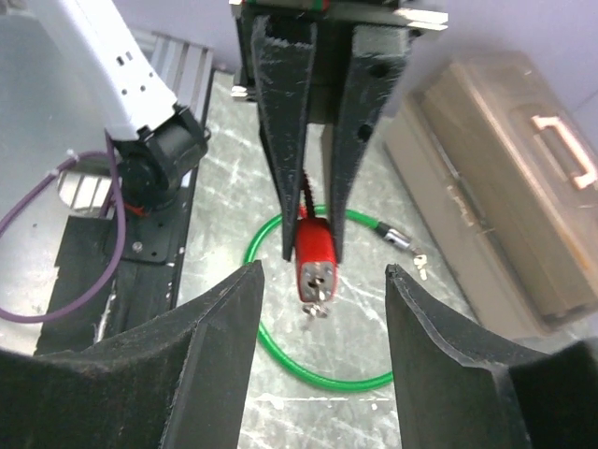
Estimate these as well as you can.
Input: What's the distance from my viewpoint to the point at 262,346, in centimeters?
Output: ~50.7 centimeters
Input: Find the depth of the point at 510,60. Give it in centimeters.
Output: ~60.5 centimeters
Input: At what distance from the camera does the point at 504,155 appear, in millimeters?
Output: ~517 millimeters
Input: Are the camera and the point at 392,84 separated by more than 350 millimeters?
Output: no
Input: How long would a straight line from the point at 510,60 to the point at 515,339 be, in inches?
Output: ~17.3 inches
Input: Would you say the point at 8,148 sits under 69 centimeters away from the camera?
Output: yes
